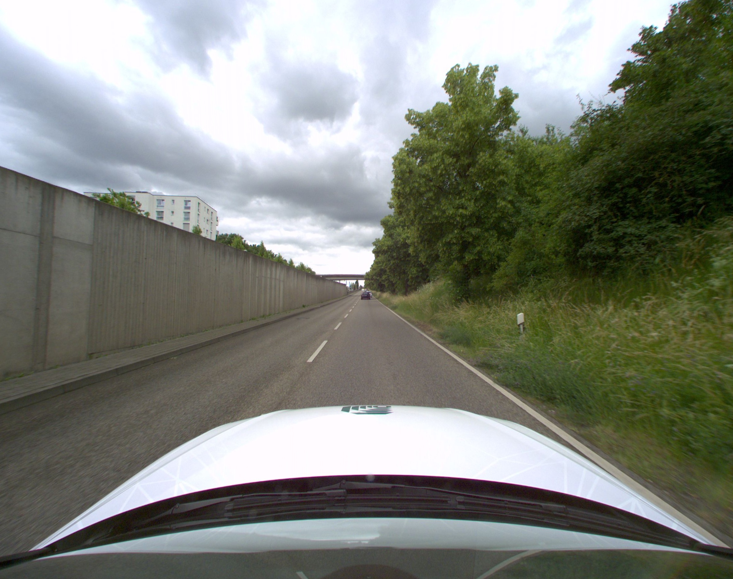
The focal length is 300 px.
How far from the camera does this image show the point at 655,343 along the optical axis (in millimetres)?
4146

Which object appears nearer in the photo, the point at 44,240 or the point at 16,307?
the point at 16,307

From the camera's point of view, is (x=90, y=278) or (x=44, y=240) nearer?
(x=44, y=240)

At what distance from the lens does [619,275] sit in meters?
6.62

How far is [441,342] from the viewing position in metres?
9.16

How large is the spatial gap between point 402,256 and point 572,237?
24345 mm

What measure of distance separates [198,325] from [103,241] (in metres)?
4.45

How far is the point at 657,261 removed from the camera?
19.6ft

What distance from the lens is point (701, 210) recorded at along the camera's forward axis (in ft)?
20.2

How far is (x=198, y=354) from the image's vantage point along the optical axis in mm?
7684

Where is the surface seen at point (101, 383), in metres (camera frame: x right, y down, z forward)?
(-4.67, 1.63, 5.29)

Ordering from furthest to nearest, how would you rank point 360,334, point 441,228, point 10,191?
point 441,228 → point 360,334 → point 10,191

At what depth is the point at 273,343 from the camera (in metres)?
9.41

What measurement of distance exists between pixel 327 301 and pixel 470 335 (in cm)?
3737

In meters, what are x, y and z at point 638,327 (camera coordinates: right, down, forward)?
(3.77, 0.53, 4.28)

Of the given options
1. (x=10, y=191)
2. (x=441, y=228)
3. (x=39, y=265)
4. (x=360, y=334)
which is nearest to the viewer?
(x=10, y=191)

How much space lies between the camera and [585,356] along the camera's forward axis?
15.1ft

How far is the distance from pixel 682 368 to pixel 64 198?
9.65 m

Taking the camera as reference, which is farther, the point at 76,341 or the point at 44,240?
the point at 76,341

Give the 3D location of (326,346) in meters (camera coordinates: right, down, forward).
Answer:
(-1.16, 1.61, 8.69)

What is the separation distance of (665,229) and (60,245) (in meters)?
11.7

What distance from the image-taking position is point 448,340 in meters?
9.23

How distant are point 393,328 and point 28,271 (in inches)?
421
